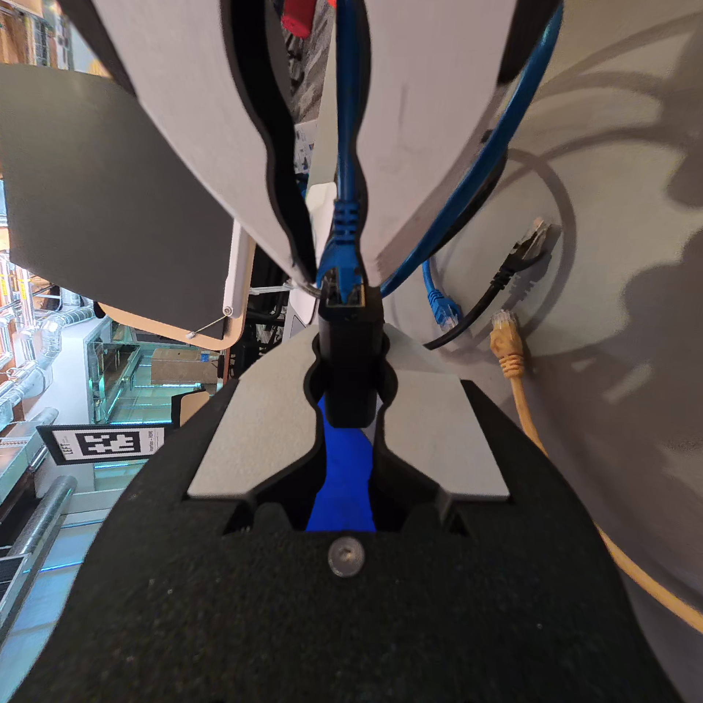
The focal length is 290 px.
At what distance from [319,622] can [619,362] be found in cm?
15.2

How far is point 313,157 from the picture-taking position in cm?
55.7

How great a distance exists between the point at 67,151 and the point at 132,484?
0.570 m

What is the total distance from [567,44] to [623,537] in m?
0.242

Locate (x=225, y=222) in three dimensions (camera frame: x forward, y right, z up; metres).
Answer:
(0.380, -0.162, 0.166)

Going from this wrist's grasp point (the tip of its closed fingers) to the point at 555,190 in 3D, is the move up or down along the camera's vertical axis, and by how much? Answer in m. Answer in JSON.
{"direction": "up", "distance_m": 0.076}

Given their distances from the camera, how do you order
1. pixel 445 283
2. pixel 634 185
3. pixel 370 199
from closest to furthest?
pixel 370 199 < pixel 634 185 < pixel 445 283

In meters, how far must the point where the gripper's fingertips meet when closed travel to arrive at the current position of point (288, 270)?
0.059

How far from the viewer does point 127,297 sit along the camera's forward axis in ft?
1.450

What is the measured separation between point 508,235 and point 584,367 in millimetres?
90

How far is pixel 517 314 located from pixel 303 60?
470.2cm

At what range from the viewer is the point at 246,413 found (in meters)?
0.082

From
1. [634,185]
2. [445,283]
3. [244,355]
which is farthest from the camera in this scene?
[244,355]

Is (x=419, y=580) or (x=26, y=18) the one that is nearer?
(x=419, y=580)

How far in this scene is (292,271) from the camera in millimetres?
89

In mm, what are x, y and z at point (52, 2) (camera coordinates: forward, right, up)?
(3408, -3458, 4034)

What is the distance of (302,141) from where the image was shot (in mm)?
2037

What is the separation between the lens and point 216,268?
0.401 m

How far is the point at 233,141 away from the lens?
0.200 feet

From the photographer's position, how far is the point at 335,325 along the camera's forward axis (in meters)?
0.091

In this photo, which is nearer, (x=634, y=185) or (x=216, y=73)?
(x=216, y=73)

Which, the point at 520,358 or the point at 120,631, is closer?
the point at 120,631

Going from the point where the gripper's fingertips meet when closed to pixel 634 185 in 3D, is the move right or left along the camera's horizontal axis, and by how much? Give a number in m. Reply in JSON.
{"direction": "right", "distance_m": 0.123}

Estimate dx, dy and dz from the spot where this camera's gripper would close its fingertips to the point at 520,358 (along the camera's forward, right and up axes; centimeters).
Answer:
(1.7, 9.3, -1.4)

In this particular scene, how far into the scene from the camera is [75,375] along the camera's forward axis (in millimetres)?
4546

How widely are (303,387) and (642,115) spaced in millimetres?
182

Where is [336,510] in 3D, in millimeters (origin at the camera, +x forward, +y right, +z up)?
(205, -11, -110)
